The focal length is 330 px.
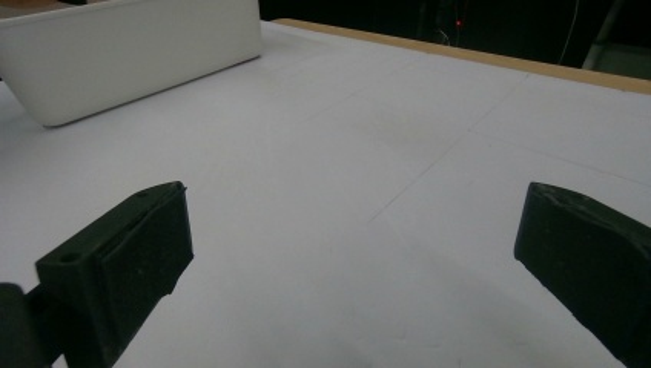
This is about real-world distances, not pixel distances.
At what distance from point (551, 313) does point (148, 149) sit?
11.40 inches

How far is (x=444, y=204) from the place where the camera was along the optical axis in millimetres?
204

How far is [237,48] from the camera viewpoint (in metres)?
0.399

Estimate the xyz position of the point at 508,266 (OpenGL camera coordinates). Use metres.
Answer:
(0.094, -0.041, -0.168)

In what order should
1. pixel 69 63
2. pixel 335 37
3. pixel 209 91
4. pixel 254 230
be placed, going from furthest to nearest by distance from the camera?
pixel 335 37 > pixel 209 91 > pixel 69 63 > pixel 254 230

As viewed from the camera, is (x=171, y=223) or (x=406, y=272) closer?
(x=171, y=223)

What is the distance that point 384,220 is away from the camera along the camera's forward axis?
7.76 inches

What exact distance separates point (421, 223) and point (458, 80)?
216mm

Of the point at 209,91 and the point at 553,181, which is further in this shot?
the point at 209,91

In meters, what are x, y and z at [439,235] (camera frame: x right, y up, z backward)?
(0.064, -0.028, -0.185)

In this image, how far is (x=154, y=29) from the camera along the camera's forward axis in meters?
0.327

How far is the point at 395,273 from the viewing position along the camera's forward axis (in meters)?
0.168

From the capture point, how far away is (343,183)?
225 mm

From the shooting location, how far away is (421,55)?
40.7cm

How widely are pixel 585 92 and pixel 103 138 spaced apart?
439 millimetres

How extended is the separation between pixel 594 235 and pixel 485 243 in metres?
0.116

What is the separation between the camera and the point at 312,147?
26.1 cm

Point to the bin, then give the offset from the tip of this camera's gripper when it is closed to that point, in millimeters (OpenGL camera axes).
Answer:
[140, 52], offset (-191, 140, -216)
